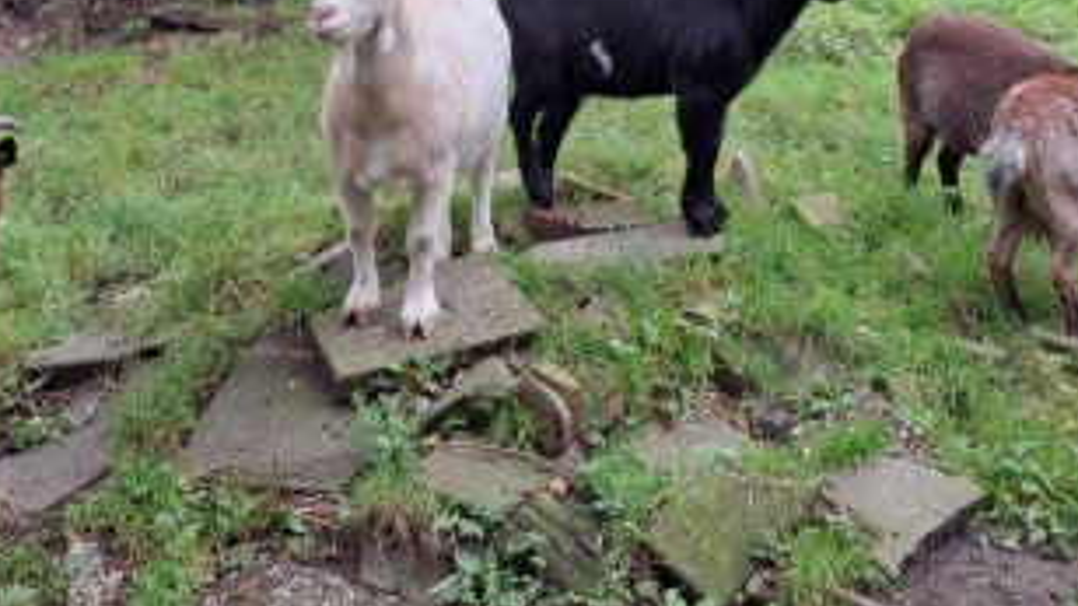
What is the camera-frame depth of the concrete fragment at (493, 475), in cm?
472.7
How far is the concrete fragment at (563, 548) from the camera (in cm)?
458.2
